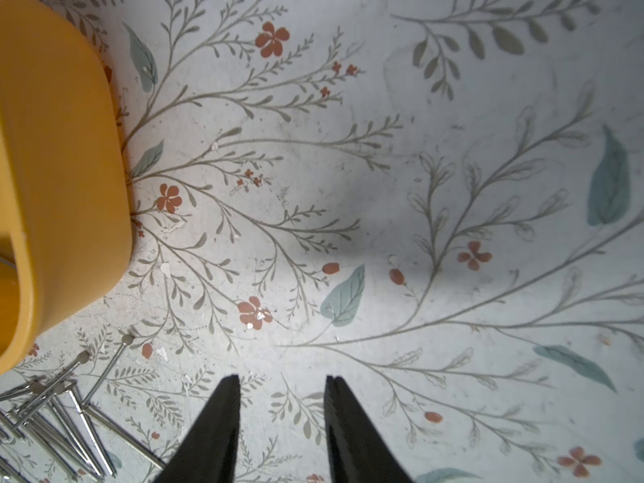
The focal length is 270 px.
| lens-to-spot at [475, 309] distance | 137 mm |
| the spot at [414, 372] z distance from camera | 146 mm |
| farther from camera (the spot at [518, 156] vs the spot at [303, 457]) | the spot at [303, 457] |
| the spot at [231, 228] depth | 140 mm |
